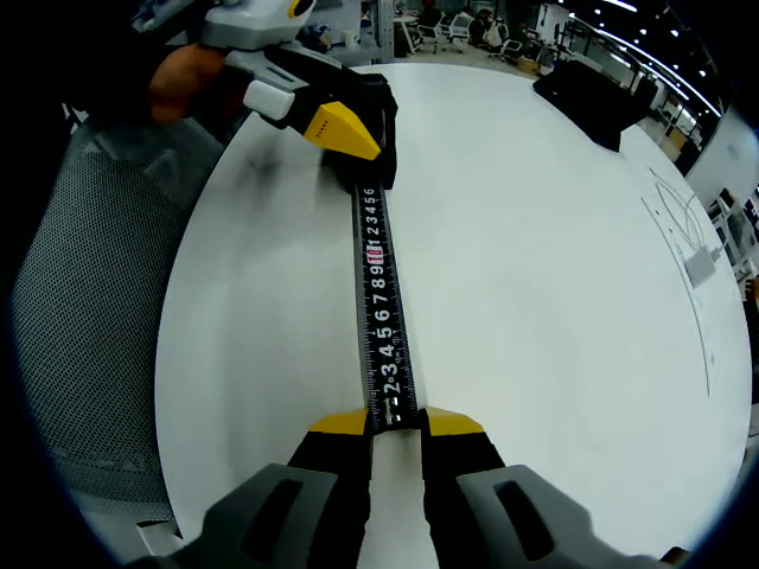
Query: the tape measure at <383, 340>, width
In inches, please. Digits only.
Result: 0.9
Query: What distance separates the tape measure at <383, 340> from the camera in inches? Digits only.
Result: 5.2
